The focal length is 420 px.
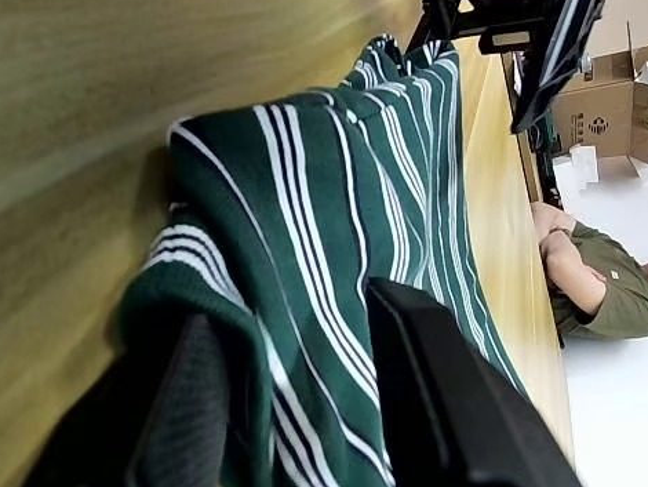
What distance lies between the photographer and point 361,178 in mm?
144

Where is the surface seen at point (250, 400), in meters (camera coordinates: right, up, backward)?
(-0.016, -0.035, -0.091)

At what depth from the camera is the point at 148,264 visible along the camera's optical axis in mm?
83

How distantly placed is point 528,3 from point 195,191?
22.9cm

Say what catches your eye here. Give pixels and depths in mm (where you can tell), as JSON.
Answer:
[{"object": "cardboard box", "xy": [608, 100]}, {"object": "bunched T-shirt", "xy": [332, 210], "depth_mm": 131}]

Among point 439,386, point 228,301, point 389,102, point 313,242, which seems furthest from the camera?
point 389,102

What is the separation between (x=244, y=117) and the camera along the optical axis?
102 mm

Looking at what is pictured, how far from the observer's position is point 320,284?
0.406 ft

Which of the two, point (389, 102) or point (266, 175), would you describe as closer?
point (266, 175)

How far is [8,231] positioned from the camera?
0.222ft

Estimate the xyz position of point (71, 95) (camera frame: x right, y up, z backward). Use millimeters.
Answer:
(-50, 29, -81)

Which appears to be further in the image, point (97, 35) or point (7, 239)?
point (97, 35)

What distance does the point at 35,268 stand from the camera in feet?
0.230

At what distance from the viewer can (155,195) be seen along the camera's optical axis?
93 millimetres

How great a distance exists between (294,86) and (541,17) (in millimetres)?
158

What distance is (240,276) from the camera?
95 mm

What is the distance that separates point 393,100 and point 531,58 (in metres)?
0.079

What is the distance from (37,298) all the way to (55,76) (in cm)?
4.3
